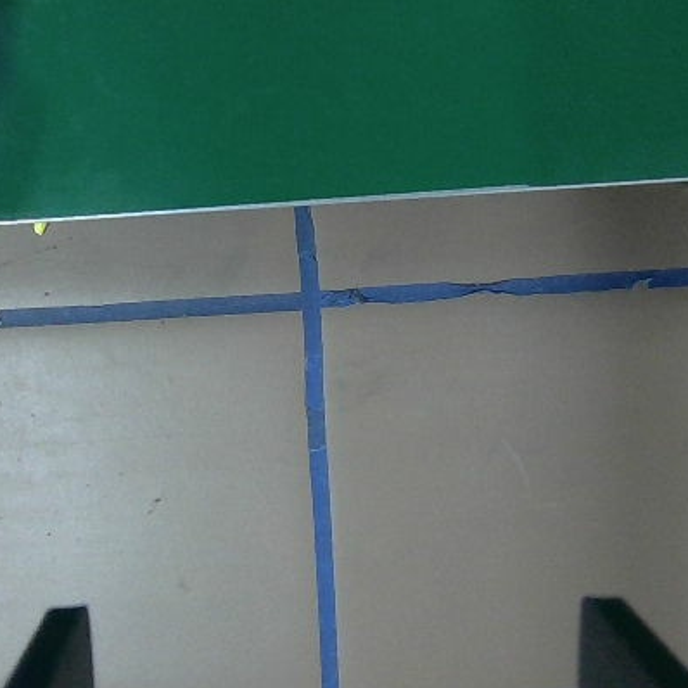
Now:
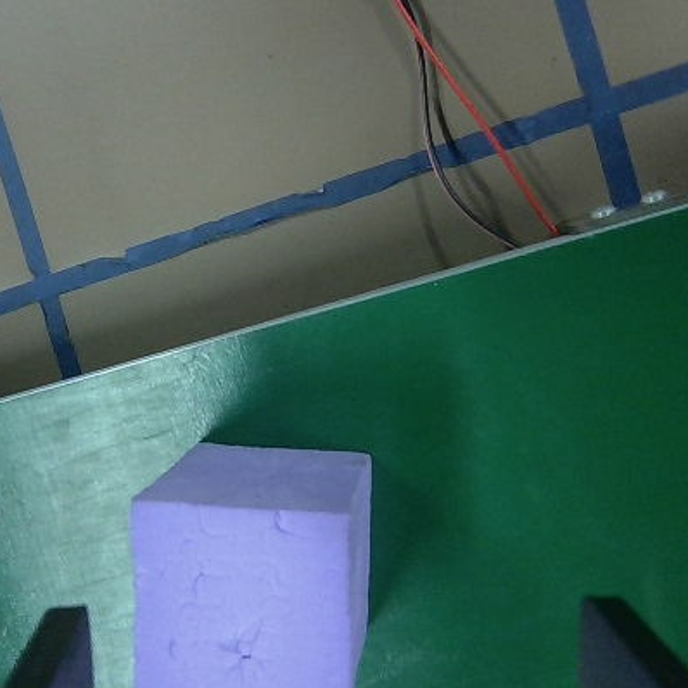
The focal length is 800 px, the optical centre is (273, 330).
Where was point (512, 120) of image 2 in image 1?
out of view
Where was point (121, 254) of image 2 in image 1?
out of view
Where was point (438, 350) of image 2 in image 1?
out of view
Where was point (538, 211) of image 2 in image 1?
out of view
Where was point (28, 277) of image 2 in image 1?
out of view
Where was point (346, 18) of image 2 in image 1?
out of view
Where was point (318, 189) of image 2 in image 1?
out of view
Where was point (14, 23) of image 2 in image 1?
out of view
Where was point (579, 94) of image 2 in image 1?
out of view
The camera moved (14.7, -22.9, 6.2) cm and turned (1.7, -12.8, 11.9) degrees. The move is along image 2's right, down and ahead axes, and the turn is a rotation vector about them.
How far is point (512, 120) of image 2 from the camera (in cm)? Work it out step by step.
In image 1: out of view, so can't triangulate
Depth ~ 30.0 cm
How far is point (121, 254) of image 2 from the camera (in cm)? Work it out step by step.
In image 1: out of view, so can't triangulate
Depth ~ 34.5 cm
